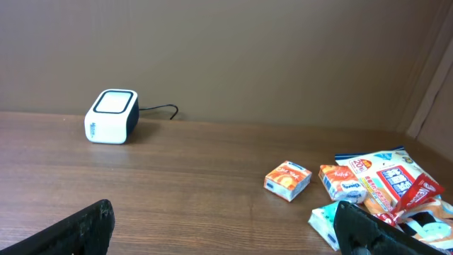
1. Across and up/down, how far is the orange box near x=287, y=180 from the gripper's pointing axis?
right: 10 cm, then down: 16 cm
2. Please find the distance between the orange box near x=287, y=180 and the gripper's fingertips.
approximately 30 cm
